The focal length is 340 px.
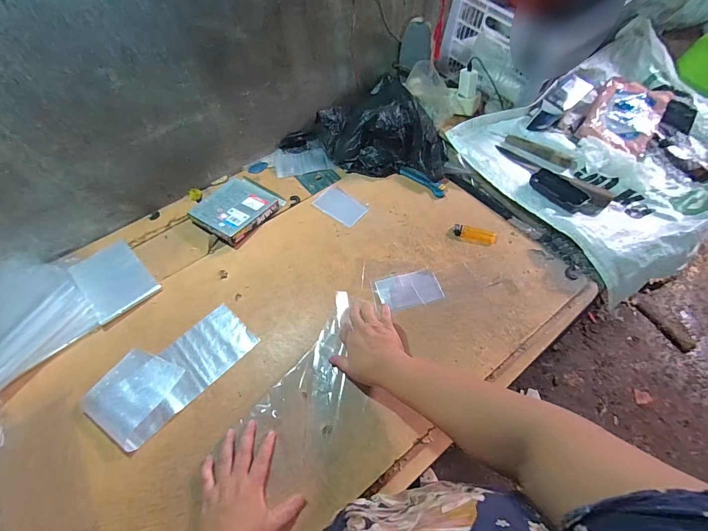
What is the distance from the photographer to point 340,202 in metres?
0.751

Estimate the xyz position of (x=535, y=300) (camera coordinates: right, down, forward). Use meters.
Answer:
(0.317, 0.060, 0.595)

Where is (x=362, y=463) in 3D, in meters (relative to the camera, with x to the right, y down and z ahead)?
(0.011, 0.276, 0.477)

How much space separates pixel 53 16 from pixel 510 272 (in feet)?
2.642

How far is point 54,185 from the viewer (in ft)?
2.044

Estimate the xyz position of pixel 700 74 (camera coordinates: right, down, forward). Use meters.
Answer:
(0.838, -0.463, 0.826)

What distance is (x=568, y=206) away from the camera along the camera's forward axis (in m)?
0.663

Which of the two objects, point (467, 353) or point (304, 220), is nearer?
point (467, 353)

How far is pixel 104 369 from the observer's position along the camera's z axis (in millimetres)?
569

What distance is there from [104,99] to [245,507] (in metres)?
0.668

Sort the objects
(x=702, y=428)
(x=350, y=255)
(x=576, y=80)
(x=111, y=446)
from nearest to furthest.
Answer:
(x=111, y=446)
(x=350, y=255)
(x=576, y=80)
(x=702, y=428)

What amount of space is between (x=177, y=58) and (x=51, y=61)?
17.6 centimetres

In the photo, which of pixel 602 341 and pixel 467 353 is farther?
pixel 602 341

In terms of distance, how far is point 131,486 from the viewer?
47.6cm

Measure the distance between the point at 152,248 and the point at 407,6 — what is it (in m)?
0.794

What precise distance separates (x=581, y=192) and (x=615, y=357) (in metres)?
1.043

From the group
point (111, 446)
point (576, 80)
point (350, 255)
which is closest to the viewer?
point (111, 446)

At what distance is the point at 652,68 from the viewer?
0.803 meters

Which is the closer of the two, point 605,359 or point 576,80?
point 576,80

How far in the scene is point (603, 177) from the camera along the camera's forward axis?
701 millimetres

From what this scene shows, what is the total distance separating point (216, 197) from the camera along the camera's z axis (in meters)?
0.750

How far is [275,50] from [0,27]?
405mm

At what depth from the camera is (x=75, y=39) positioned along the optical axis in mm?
503
